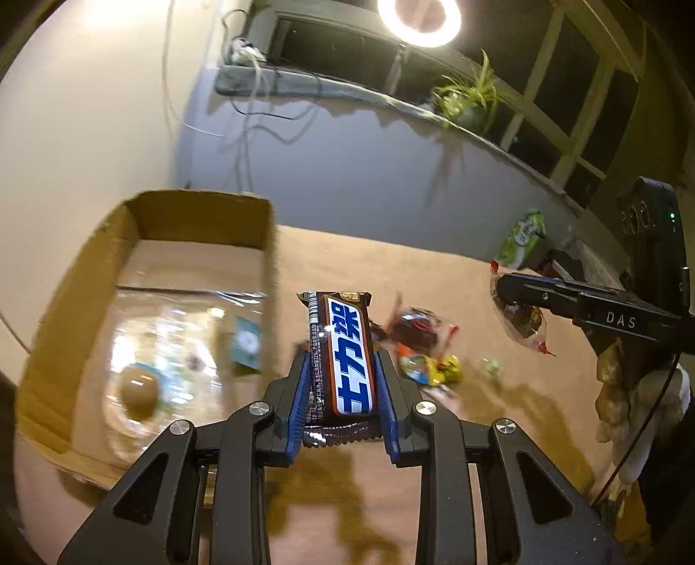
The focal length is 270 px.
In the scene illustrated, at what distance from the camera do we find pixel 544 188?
758 millimetres

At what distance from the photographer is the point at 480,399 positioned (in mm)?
226

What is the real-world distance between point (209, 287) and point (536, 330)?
0.897 feet

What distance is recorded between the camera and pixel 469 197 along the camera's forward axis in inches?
30.40

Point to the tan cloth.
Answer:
[434,278]

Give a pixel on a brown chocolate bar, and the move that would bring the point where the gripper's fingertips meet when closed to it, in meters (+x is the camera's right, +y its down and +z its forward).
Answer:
(347, 347), offset (0.002, -0.010, -0.020)

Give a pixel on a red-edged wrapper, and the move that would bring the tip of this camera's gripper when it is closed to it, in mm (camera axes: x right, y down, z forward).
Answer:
[417,326], offset (67, -1, 103)

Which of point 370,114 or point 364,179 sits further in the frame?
point 364,179

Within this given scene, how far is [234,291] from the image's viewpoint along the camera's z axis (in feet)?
0.75

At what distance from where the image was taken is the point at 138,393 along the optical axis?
10.0 centimetres

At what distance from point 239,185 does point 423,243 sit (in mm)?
615

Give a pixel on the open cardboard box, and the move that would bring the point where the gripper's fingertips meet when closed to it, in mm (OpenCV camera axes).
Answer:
(204, 208), offset (-141, -117, 109)

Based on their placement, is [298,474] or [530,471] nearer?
[530,471]

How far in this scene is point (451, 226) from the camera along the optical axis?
0.84 meters

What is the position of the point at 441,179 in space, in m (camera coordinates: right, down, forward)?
(0.295, -0.327, 0.716)

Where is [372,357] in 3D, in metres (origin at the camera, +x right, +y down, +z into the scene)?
(0.013, 0.029, 0.111)

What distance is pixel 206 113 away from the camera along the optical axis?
483 millimetres

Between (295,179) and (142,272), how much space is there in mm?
536

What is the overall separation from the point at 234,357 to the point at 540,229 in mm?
1028

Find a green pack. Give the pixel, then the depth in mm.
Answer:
(521, 237), 828 mm

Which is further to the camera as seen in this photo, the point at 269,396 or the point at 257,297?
the point at 257,297

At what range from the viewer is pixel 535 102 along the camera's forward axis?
3.460 feet
